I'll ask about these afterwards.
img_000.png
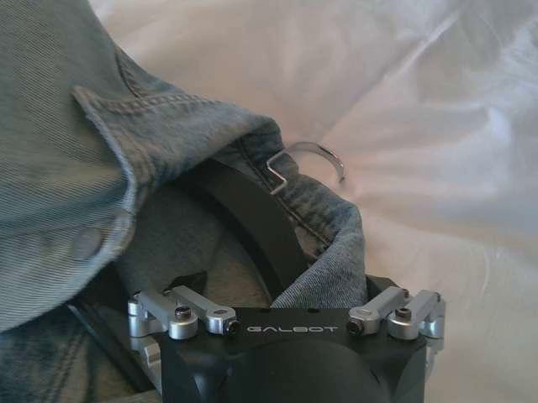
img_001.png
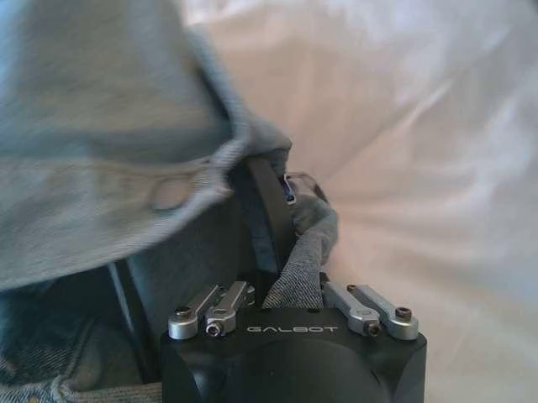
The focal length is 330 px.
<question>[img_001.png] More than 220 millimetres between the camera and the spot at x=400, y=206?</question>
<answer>Yes</answer>
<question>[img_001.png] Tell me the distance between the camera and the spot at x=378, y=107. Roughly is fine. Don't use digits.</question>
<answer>Three hundred seventy-two millimetres</answer>
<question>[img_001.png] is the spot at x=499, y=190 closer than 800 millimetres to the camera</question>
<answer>Yes</answer>
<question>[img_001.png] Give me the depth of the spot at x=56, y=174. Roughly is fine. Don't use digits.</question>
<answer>One hundred sixty-nine millimetres</answer>
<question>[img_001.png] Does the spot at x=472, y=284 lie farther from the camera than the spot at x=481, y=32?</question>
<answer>No</answer>
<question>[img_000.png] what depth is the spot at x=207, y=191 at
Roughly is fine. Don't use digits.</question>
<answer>Two hundred twenty-one millimetres</answer>
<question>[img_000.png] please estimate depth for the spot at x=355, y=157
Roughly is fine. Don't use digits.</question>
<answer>Two hundred eighty-six millimetres</answer>
